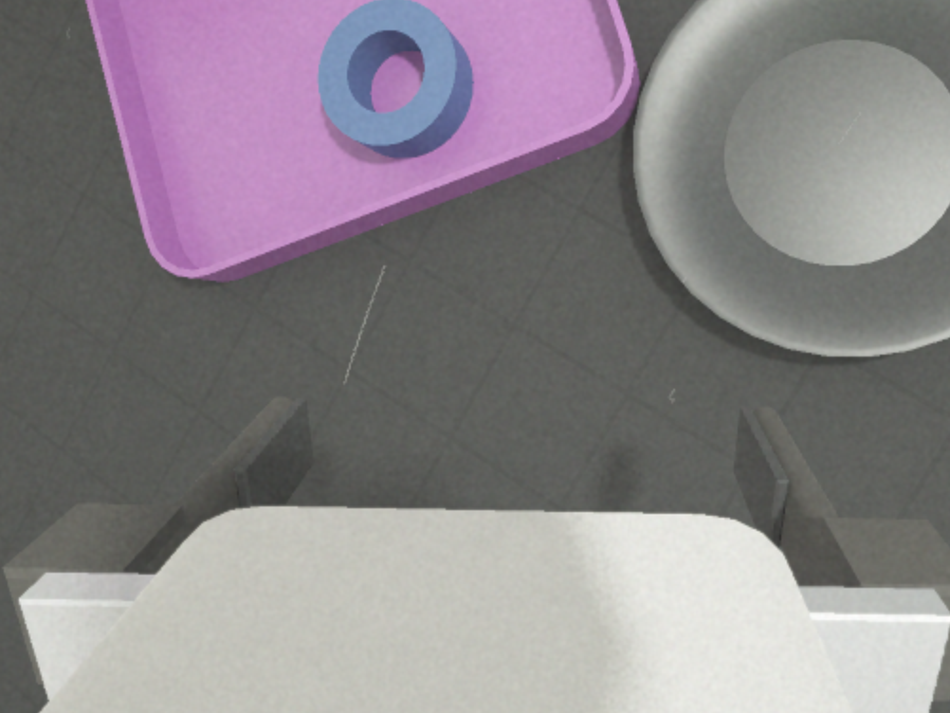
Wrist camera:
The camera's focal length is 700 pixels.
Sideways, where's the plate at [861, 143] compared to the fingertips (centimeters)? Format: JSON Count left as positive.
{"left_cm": -11.3}
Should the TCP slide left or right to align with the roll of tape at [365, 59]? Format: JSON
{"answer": "left"}
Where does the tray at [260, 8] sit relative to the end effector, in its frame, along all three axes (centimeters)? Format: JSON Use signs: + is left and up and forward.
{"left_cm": 12.4, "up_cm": 10.2, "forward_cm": 19.1}
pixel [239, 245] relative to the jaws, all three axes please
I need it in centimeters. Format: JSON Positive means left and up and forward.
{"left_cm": 13.2, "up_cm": 0.7, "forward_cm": 15.5}
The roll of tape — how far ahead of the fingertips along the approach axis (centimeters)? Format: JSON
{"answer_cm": 15.9}
